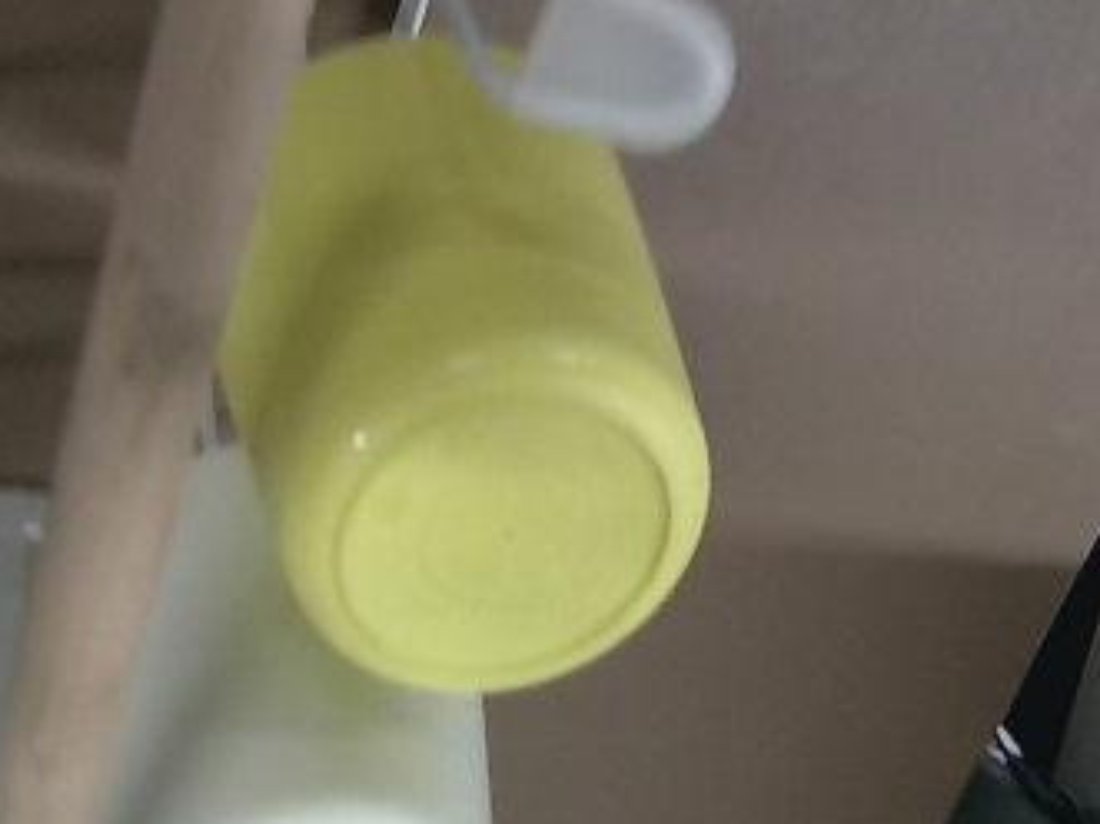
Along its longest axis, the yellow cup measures 10.0 centimetres.
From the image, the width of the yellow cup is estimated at 5.9 centimetres.
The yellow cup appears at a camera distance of 19.0 centimetres.
